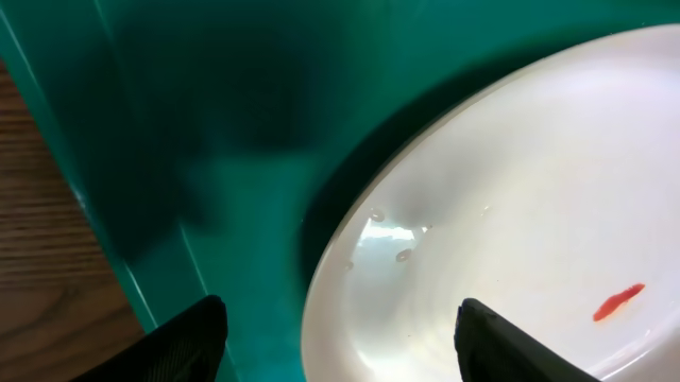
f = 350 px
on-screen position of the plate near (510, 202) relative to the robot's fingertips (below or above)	above
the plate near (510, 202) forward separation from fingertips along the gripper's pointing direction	34 millimetres
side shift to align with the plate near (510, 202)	59 millimetres to the right
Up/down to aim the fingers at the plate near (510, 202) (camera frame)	up
